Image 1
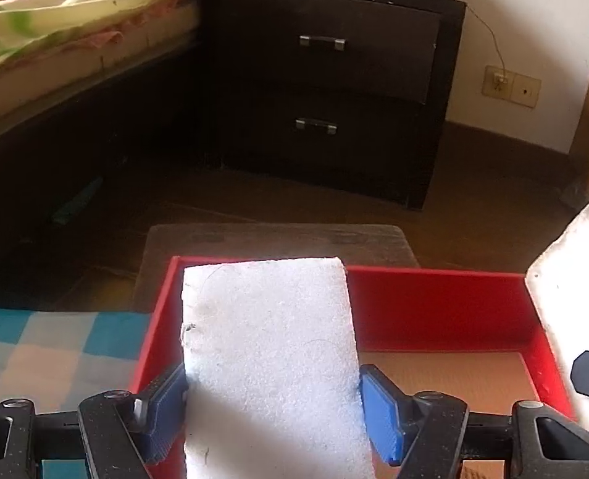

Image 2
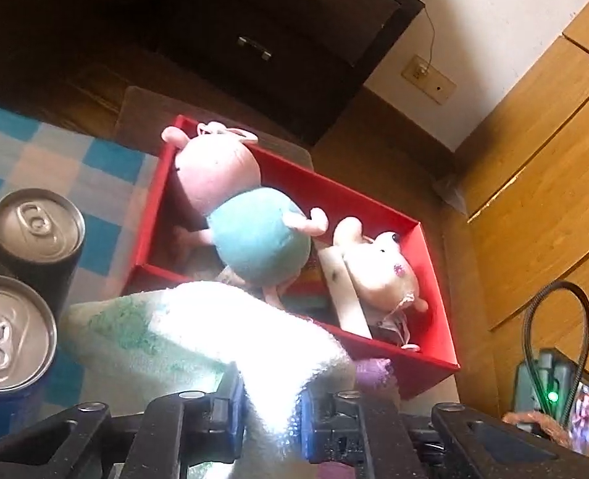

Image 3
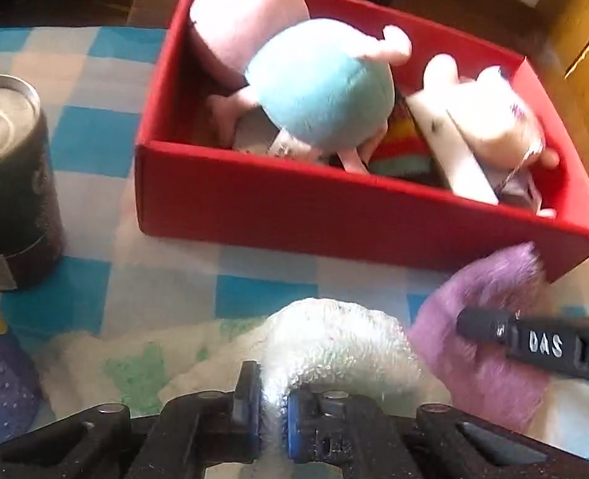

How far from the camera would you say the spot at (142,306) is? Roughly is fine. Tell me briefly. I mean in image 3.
Looks like 21 cm.
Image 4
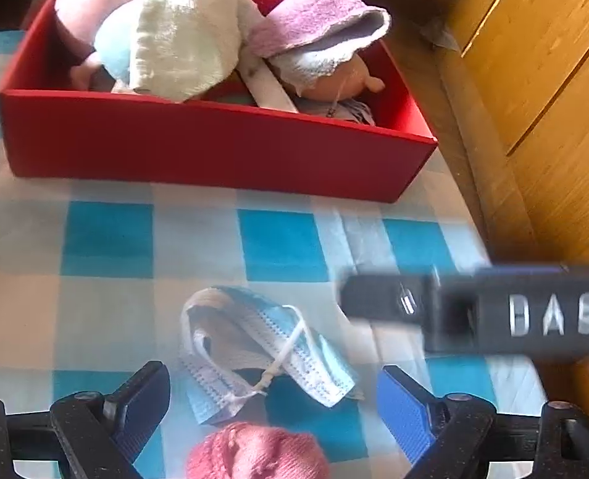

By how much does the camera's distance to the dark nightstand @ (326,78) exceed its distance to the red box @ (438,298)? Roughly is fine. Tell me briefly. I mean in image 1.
61 cm more distance.
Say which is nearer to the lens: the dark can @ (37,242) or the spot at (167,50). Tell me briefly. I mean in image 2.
Closer: the dark can @ (37,242)
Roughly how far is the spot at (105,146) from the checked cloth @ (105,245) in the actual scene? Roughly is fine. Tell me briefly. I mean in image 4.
Around 6 cm.
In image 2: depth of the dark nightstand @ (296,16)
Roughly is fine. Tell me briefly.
I'd say 99 cm.
